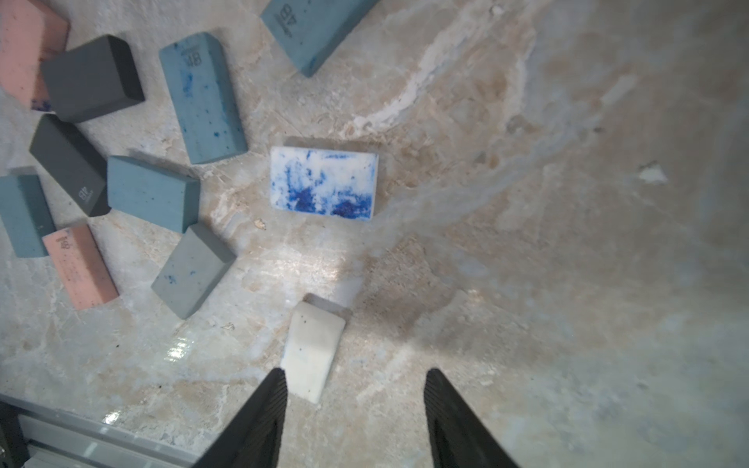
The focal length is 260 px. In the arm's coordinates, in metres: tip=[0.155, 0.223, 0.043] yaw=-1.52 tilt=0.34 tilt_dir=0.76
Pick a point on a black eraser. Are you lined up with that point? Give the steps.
Black eraser: at (92, 82)
Going straight down, the gripper lands at: (375, 331)
Gap right in the picture ≈ -0.129 m
Gap up in the picture ≈ 0.107 m
Picture right, in the arm's axes = (cos(yaw), sin(yaw)) = (cos(-1.52), sin(-1.52)) = (0.051, -0.999)
Picture up, in the arm's axes = (-sin(yaw), cos(yaw)) = (0.999, 0.051)
Move = gap right × picture right + gap up × picture up = -0.129 × (0.051, -0.999) + 0.107 × (0.999, 0.051) = (0.100, 0.134) m
Goal = tip + move = (0.155, 0.223) + (0.100, 0.134) = (0.255, 0.357) m
Distance to move = √(0.100² + 0.134²) = 0.167 m
Lined up (within 0.02 m)? 0.167 ≥ 0.02, so no
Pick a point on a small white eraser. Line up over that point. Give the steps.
Small white eraser: at (316, 328)
Going straight down, the gripper lands at: (375, 331)
Gap right in the picture ≈ -0.026 m
Gap up in the picture ≈ 0.003 m
Picture right, in the arm's axes = (cos(yaw), sin(yaw)) = (cos(-1.52), sin(-1.52)) = (0.051, -0.999)
Picture up, in the arm's axes = (-sin(yaw), cos(yaw)) = (0.999, 0.051)
Move = gap right × picture right + gap up × picture up = -0.026 × (0.051, -0.999) + 0.003 × (0.999, 0.051) = (0.002, 0.026) m
Goal = tip + move = (0.155, 0.223) + (0.002, 0.026) = (0.157, 0.249) m
Distance to move = √(0.002² + 0.026²) = 0.026 m
Already lined up (within 0.02 m)? 0.026 ≥ 0.02, so no
